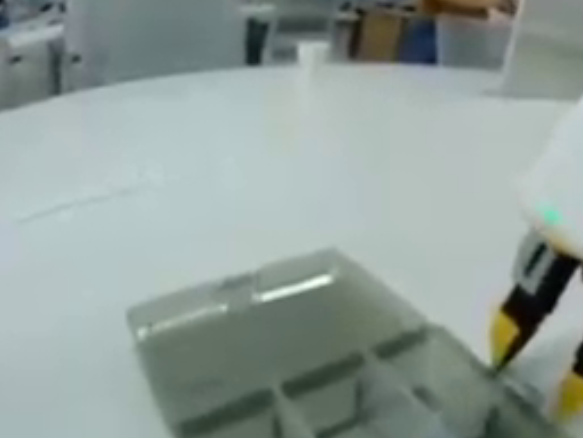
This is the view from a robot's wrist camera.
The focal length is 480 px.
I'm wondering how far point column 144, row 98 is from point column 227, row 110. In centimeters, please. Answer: That's roughly 22.2 cm.
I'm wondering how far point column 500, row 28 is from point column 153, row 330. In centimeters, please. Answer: That's roughly 148.6 cm.
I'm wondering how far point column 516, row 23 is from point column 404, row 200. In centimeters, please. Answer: That's roughly 77.2 cm.
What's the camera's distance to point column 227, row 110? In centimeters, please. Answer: Roughly 81.9 cm from the viewpoint.
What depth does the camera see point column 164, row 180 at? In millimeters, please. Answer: The camera is 560 mm from point column 164, row 180.
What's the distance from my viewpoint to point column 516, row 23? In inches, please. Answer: 39.7 in.
